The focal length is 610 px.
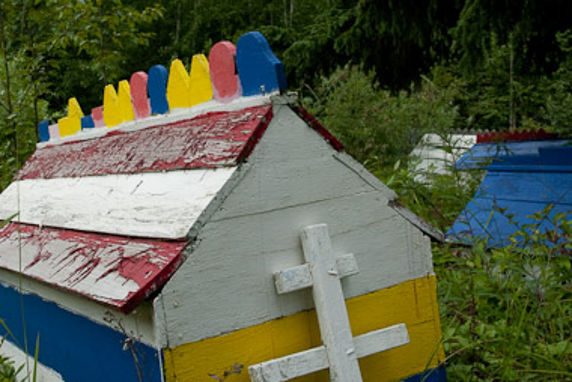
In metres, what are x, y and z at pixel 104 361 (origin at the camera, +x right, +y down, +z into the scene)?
(-0.48, 0.45, 1.58)

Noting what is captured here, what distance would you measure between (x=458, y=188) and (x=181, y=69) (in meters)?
3.12

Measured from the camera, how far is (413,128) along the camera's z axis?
26.2 ft

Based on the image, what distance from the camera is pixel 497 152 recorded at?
391 centimetres

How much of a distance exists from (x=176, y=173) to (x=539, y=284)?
5.52ft

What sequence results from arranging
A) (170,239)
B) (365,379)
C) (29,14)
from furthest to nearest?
1. (29,14)
2. (365,379)
3. (170,239)

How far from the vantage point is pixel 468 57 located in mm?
3662

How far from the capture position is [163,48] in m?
19.0

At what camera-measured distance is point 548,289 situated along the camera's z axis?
8.58ft

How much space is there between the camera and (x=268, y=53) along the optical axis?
1525 mm

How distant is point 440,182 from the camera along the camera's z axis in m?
5.02

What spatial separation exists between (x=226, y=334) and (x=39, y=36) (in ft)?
13.0

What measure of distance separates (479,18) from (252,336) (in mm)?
2602

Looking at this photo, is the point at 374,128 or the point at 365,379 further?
the point at 374,128

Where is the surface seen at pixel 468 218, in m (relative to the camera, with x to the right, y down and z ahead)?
(0.99, 0.14, 3.60)

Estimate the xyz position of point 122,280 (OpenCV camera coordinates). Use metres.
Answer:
(-0.37, 0.20, 1.37)

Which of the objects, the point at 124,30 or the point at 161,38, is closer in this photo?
the point at 124,30

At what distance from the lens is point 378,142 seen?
738cm

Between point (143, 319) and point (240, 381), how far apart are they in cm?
28

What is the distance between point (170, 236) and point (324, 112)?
6.04 meters

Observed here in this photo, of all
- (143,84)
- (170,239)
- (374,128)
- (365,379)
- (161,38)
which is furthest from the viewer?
(161,38)

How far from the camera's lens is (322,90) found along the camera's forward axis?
25.6 ft

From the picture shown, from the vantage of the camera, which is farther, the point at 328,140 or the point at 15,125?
the point at 15,125
